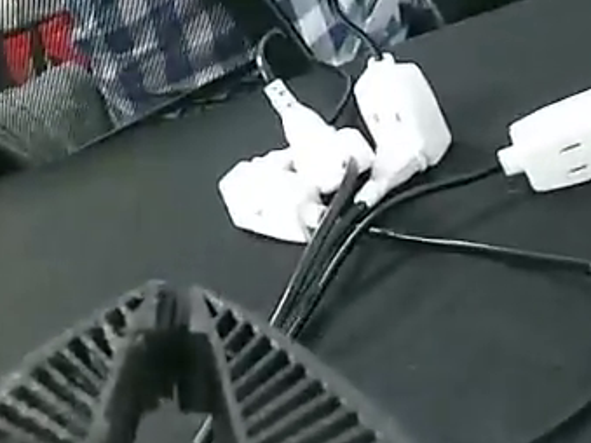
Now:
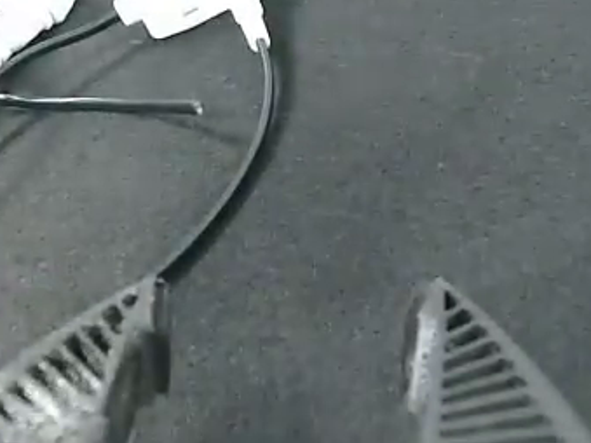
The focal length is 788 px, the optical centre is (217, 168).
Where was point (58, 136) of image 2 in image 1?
[434, 276]
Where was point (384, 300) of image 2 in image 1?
out of view
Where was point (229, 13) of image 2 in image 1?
out of view
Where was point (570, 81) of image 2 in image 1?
out of view
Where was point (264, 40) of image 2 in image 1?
out of view
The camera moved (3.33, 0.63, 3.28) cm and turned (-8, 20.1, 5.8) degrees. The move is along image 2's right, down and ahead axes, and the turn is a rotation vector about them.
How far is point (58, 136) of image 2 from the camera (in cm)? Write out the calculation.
Same point in image 1: (434, 276)
Lens distortion: small
Corrected for the turn = (434, 276) rotated by (8, -20.1, -5.8) degrees = (155, 155)
Disparity in x = 155 - 58 = 97 px
Pixels from centre = 155 - 217 = -62 px
Depth = (focal length × move right - pixels from centre × move ahead) / disparity = (788 × 3.33 - (-62) × 3.28) / 97 = (2624.04 - (-203.36)) / 97 = 2827.4 / 97 = 29.1 cm
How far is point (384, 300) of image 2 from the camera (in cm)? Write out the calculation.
Same point in image 1: out of view, so can't triangulate
Depth ≈ 21.1 cm
